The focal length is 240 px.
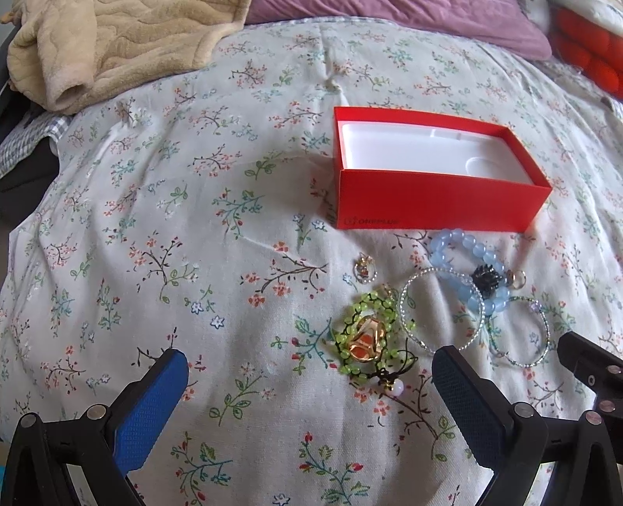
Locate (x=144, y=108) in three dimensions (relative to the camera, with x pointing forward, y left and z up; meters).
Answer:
(0.374, 0.287, 0.262)

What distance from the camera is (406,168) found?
207mm

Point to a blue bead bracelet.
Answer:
(455, 241)

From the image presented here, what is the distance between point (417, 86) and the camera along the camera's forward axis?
33.3 centimetres

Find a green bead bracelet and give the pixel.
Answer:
(354, 311)

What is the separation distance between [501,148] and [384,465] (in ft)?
0.938

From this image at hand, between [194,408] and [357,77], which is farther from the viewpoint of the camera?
[357,77]

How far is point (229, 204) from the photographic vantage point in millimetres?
236

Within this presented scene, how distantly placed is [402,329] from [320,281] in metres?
0.065

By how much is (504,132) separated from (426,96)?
0.477 ft

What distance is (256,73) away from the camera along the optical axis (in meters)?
0.356

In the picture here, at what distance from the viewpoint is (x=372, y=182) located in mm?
181

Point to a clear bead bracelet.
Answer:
(405,307)

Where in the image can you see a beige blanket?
(116,42)

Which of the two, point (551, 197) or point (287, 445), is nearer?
point (287, 445)

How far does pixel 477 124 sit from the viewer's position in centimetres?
22.1

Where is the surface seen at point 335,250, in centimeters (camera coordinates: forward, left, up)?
(20.9, -1.7, 0.8)

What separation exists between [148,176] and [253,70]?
9.01 inches

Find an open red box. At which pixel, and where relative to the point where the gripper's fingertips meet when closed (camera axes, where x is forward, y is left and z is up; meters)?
(440, 202), offset (0.061, -0.094, 0.078)

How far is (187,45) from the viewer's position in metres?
0.370

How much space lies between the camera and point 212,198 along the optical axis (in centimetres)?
24.2

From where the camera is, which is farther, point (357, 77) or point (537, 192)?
point (357, 77)

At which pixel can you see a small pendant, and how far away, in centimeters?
(365, 268), 20.3 centimeters
